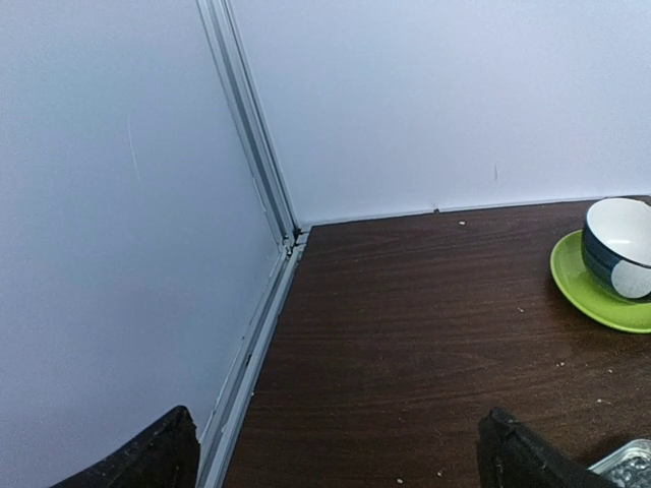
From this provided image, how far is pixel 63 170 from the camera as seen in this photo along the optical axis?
173mm

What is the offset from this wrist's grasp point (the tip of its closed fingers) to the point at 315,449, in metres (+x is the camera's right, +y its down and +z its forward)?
(-0.014, 0.085, 0.122)

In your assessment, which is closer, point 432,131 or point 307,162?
point 432,131

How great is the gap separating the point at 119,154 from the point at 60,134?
0.058 metres

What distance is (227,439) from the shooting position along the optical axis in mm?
234

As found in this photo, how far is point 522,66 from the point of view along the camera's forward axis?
34.2 centimetres

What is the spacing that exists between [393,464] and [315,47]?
0.442m

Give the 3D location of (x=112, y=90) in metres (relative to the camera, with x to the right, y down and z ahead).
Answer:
(-0.177, -0.129, 0.212)

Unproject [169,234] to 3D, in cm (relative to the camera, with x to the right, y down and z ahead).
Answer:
(-14.7, -1.7, 28.2)

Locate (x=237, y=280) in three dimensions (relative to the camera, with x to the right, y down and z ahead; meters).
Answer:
(-0.113, 0.031, 0.388)

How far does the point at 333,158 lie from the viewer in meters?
0.460

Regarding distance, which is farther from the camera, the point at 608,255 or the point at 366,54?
the point at 366,54

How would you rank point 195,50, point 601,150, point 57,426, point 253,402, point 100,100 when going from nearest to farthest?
point 57,426 → point 100,100 → point 253,402 → point 195,50 → point 601,150

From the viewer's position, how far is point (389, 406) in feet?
0.766

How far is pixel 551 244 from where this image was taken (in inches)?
13.19

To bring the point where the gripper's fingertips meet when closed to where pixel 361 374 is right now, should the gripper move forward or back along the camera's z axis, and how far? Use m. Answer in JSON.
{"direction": "forward", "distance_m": 0.170}

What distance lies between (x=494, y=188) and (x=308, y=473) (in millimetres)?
421

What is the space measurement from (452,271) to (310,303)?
150mm

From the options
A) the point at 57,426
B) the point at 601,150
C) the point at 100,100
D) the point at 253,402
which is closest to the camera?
the point at 57,426

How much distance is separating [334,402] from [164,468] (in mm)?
189

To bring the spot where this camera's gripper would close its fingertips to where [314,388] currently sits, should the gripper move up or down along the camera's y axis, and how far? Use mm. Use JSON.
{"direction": "down", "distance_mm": 56}

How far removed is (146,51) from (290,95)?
20.7 centimetres

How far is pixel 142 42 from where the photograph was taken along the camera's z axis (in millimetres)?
240

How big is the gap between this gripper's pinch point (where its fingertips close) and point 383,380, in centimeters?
17.1

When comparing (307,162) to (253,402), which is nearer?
(253,402)

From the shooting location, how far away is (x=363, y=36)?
0.360m

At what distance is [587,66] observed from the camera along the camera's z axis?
1.039 ft
